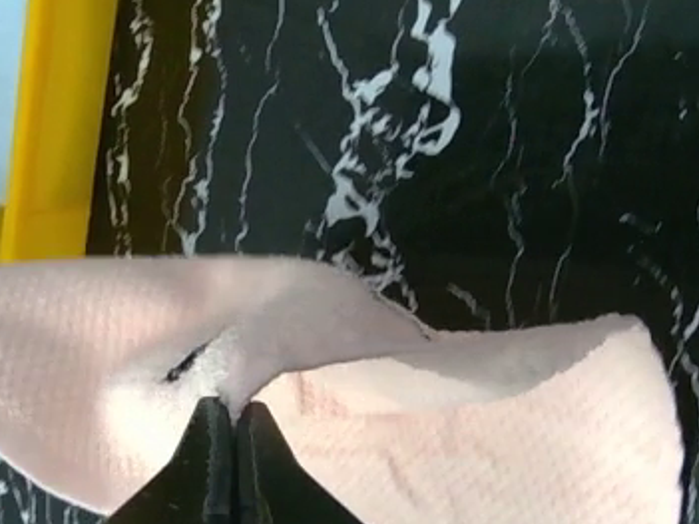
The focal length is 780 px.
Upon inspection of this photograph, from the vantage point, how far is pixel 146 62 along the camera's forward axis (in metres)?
0.426

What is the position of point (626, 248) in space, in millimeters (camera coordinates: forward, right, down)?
(284, 94, -4)

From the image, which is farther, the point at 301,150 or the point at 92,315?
the point at 301,150

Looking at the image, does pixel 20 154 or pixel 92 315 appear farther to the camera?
pixel 20 154

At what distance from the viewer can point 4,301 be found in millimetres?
259

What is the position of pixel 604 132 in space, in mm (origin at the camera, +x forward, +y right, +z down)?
(289, 88, -45)

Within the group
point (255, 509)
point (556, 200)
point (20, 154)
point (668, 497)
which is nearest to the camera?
point (255, 509)

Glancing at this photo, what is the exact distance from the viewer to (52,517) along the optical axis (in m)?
0.481

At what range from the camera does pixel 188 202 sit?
407 millimetres

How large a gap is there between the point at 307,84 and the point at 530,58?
0.342 ft

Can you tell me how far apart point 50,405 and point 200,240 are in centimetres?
17.3

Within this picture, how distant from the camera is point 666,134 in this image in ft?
0.911

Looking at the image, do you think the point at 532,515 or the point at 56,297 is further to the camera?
the point at 532,515

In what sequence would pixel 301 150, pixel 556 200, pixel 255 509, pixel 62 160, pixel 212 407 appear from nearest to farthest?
pixel 255 509 < pixel 212 407 < pixel 556 200 < pixel 301 150 < pixel 62 160

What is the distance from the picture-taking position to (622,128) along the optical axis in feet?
0.937

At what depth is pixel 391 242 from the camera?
13.30 inches

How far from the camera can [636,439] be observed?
0.923 ft

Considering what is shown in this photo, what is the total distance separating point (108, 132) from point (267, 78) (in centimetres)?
12.2

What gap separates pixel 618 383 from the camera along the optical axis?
0.285 metres

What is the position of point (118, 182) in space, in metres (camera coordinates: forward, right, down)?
(0.440, -0.133, -0.046)

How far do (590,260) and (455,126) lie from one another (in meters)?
0.075

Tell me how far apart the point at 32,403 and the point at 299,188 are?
167 mm

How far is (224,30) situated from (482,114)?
149 millimetres
